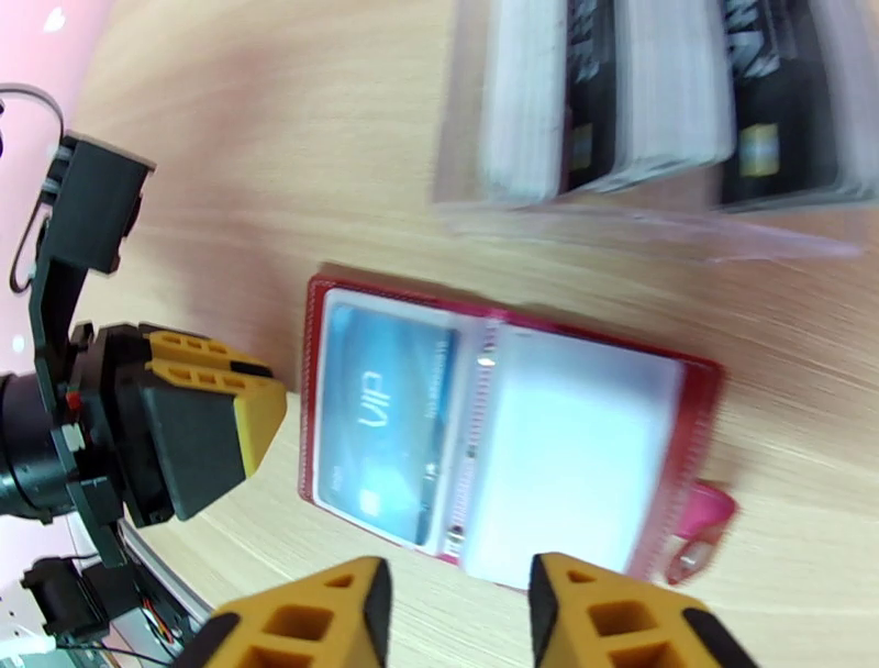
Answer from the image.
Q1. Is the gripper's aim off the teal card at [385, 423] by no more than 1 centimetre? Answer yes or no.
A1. no

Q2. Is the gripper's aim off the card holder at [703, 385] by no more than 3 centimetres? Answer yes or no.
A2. no

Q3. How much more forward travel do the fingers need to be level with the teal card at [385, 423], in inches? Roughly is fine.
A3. 3 inches or so.

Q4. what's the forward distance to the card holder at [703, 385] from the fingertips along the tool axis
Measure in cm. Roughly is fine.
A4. Approximately 5 centimetres.

